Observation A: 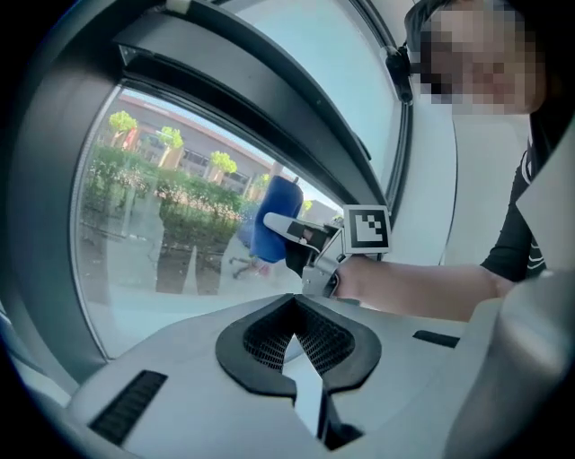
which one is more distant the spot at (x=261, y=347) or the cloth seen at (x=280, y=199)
the cloth seen at (x=280, y=199)
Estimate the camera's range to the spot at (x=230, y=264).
286 millimeters
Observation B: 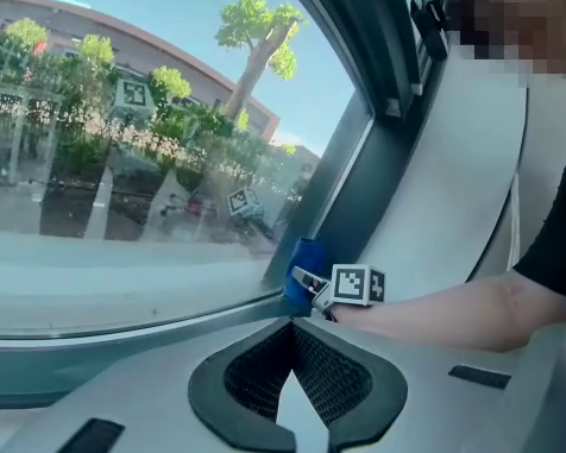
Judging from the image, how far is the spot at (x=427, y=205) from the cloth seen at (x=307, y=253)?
310 millimeters
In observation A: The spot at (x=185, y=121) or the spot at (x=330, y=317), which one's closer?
the spot at (x=330, y=317)
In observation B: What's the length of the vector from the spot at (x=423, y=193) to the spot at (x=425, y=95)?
261 millimeters
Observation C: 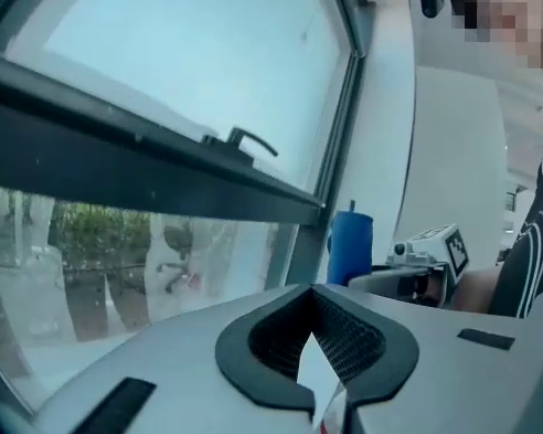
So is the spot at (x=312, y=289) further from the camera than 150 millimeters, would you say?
no
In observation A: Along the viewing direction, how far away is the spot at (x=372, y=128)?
405 millimeters
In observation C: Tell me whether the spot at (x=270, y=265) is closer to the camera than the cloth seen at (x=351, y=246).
no
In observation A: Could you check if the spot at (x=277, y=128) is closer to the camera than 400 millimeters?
yes
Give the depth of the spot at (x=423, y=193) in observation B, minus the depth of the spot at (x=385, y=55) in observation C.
-165 millimeters
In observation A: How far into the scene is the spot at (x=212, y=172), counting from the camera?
208 millimeters
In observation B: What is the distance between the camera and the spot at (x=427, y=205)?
354 millimeters
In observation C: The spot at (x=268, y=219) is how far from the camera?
428 millimeters
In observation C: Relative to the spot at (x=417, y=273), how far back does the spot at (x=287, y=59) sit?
218 millimeters
